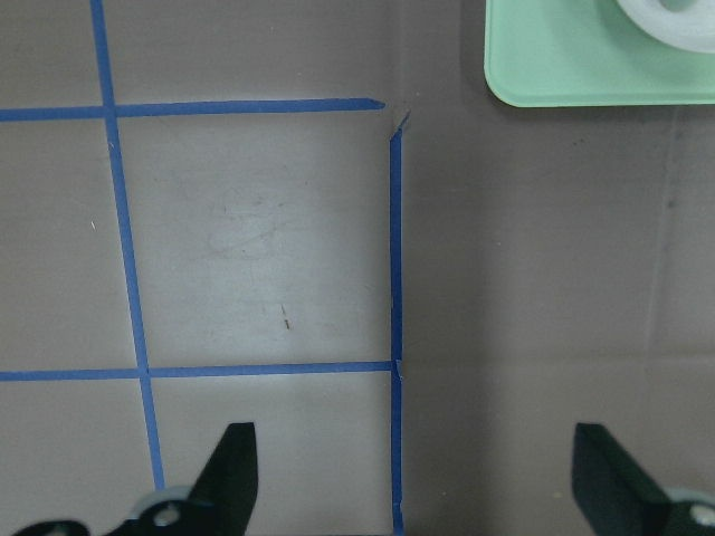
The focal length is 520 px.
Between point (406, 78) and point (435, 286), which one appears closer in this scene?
point (406, 78)

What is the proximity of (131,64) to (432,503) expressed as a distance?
502mm

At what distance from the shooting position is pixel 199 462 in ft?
1.73

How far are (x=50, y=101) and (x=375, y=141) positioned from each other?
0.27 m

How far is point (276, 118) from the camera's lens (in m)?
0.44

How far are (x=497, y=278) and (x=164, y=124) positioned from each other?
0.32 m

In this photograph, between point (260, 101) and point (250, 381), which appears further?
point (250, 381)

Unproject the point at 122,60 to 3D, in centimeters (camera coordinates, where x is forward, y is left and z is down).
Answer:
(42.8, 20.1, -17.0)

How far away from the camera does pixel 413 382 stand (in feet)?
1.67

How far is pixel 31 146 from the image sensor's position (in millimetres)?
444

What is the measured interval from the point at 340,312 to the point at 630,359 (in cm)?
28.5

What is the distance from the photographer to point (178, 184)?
0.46 meters

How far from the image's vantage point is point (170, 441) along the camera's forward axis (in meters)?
0.52

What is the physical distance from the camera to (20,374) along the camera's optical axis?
0.50 meters

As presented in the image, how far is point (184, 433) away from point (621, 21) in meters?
0.54

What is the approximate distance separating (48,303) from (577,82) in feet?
1.67

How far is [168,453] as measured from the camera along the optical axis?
0.52 m

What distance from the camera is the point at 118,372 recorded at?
0.50m

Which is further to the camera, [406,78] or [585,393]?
[585,393]

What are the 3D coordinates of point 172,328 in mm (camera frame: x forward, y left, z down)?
(489, 182, 57)

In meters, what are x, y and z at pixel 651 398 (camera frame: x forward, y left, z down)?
(0.516, -0.282, 0.129)
